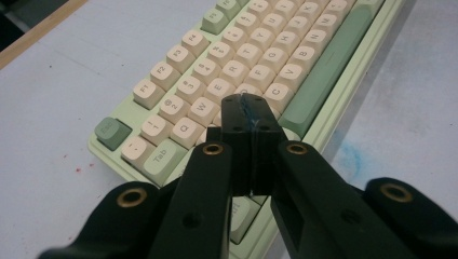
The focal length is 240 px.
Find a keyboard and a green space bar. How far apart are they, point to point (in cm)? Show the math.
Keyboard: at (286, 51), depth ~ 17.3 cm
Green space bar: at (298, 116), depth ~ 14.2 cm
Difference across the image ~ 5.0 cm
Depth difference = 17.3 - 14.2 = 3.1 cm
Straight-line distance = sqrt(difference across the image**2 + depth difference**2) = sqrt(5.0**2 + 3.1**2) = 5.9 cm
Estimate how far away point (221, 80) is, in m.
0.166
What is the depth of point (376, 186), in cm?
6.3
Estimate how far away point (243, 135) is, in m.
0.084
